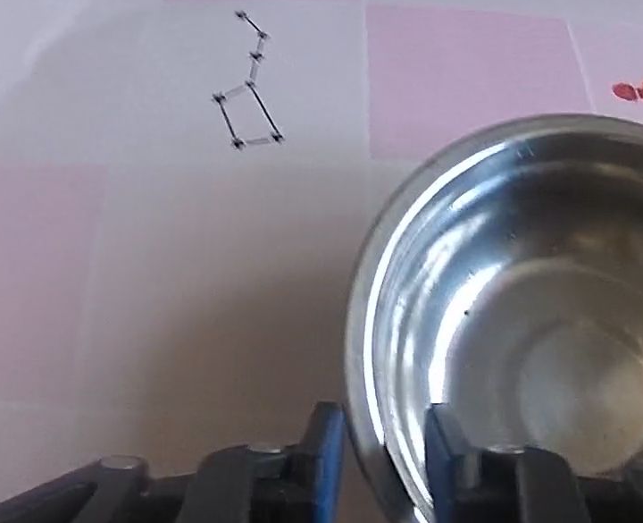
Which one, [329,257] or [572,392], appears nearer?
[572,392]

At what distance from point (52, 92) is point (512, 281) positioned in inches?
8.27

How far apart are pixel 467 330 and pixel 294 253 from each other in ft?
0.25

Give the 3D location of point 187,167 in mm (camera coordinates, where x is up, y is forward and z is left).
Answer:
(36, 256, 53)

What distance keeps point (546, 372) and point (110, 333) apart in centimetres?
14.5

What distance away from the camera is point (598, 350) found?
7.58 inches

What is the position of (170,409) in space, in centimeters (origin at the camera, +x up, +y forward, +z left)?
(-4.8, 21.2, 5.0)

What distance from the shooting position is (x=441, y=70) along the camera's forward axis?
0.28 meters

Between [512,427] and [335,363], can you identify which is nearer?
[512,427]

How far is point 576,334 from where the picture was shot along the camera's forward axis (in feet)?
0.64

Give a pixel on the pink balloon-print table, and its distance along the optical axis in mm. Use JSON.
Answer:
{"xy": [36, 224], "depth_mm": 242}

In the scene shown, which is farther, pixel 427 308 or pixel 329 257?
pixel 329 257

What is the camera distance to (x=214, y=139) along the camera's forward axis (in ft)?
0.86

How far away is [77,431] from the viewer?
20.7 cm

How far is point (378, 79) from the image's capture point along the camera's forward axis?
11.00 inches

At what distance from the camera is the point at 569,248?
0.651 ft

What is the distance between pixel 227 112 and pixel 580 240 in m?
0.15

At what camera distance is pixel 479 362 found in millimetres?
188
